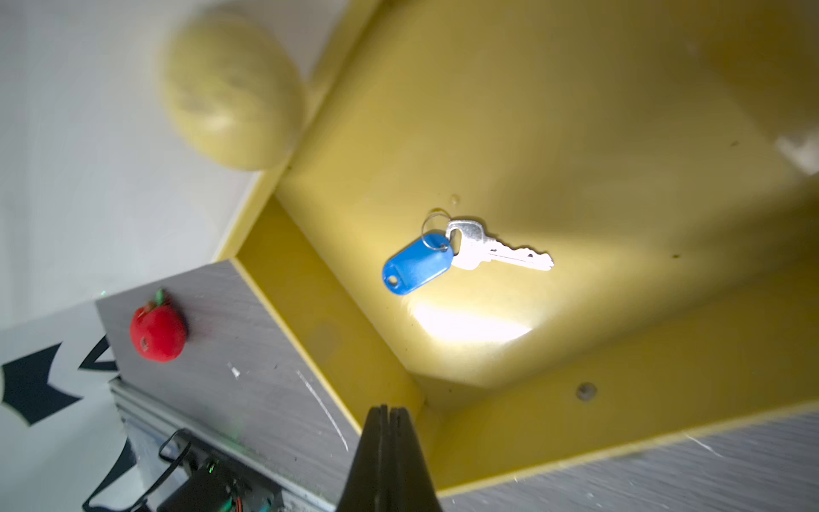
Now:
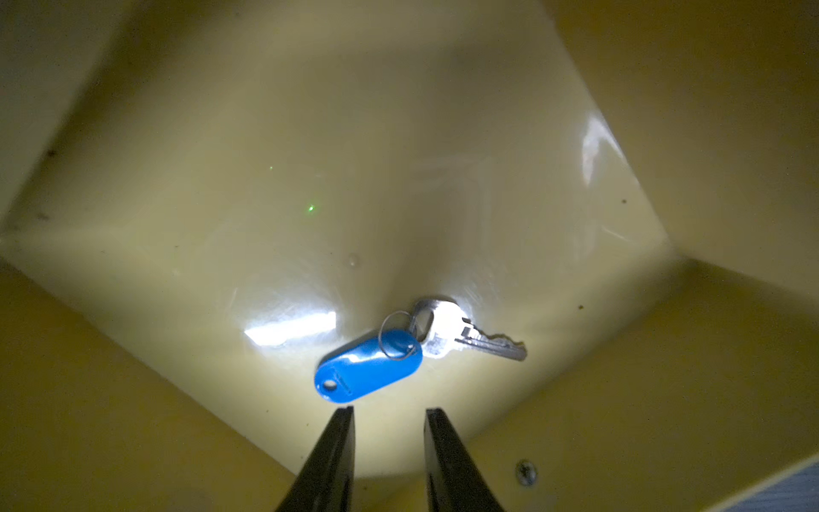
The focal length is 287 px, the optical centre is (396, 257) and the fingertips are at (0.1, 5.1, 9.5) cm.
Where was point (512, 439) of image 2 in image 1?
[580, 372]
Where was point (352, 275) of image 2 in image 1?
[451, 211]
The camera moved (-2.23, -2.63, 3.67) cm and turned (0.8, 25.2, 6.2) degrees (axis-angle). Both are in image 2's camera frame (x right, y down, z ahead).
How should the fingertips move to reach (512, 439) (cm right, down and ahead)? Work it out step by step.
Same point in image 1: (580, 372)
Lens distortion: small
With the camera's turn undone = (580, 372) rotated by (-0.8, -25.2, -6.2) degrees = (443, 347)
Disparity in y = 347 - 439 = -92 px
Pixels from centre = 347 - 257 = 90 px
Depth = (focal length * move down - pixels from centre * move ahead) / disparity = (287 * (-2.63) - 90 * 3.67) / (-92) = (-754.81 - 330.3) / (-92) = -1085.11 / (-92) = 11.8 cm
Right of the camera: about 4.8 cm
Down from the camera: about 7.0 cm
From the fingertips = (right, down, depth) - fingertips = (4.8, 7.0, 11.8) - (0.1, 5.1, 9.5) = (4.7, 1.9, 2.3) cm
Between the fingers? no
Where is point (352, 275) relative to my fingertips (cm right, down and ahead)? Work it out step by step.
Same point in image 1: (451, 211)
Lens distortion: small
With the camera's turn undone = (451, 211) rotated by (-0.8, -25.2, -6.2) degrees = (318, 216)
Disparity in y = 216 - 275 = -59 px
Pixels from centre = 216 - 257 = -41 px
Depth = (focal length * move down - pixels from centre * move ahead) / disparity = (287 * (-2.63) - (-41) * 3.67) / (-59) = (-754.81 - (-150.47)) / (-59) = -604.34 / (-59) = 10.2 cm
Right of the camera = (x - centre x) * depth / focal length = (352 - 396) * 10.2 / 287 = -1.6 cm
Down from the camera = (y - centre y) * depth / focal length = (275 - 257) * 10.2 / 287 = 0.6 cm
From the fingertips = (right, down, depth) - fingertips = (-1.6, 0.6, 10.2) - (0.1, 5.1, 9.5) = (-1.7, -4.5, 0.7) cm
Between the fingers? no
